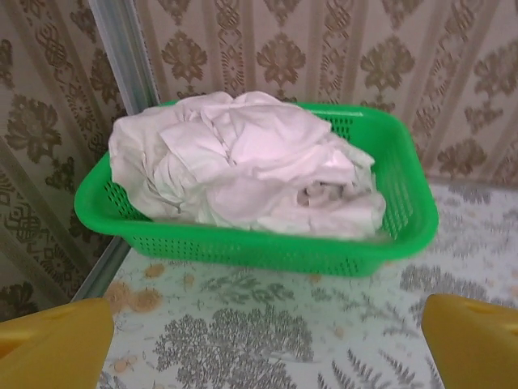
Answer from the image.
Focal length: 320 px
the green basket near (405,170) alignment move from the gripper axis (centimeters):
right: 16, then down: 6
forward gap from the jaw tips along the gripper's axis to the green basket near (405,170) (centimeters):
26
